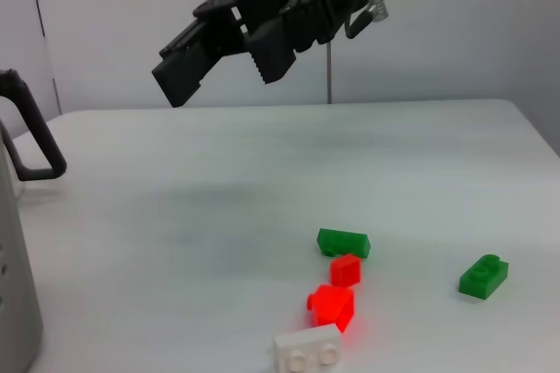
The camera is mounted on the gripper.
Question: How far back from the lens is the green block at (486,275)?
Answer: 32.9 cm

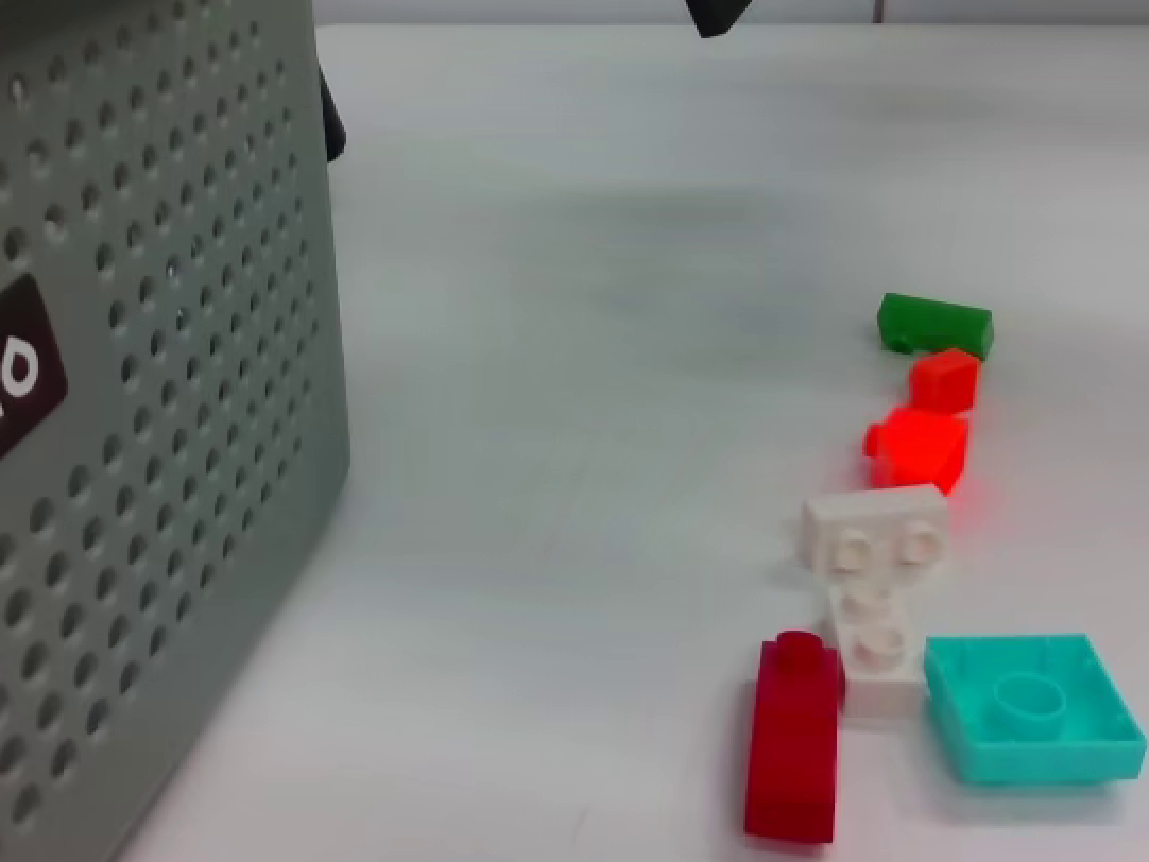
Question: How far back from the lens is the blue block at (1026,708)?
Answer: 25.3 cm

